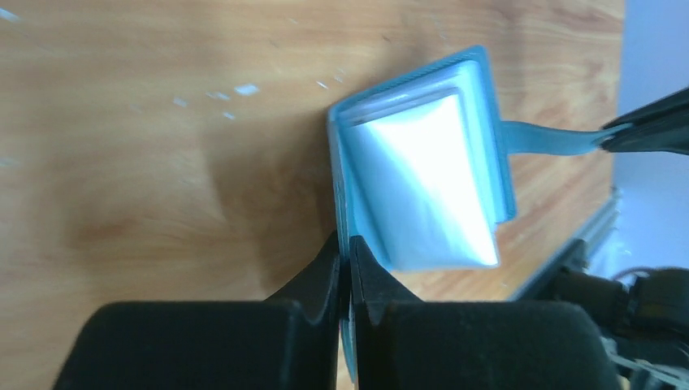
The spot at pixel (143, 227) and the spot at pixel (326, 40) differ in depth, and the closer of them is the spot at pixel (143, 227).
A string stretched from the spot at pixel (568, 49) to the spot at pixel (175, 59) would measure 390mm.
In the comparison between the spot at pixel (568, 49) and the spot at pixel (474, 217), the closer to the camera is the spot at pixel (474, 217).
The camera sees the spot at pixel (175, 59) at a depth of 122mm.
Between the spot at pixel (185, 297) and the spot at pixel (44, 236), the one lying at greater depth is the spot at pixel (185, 297).
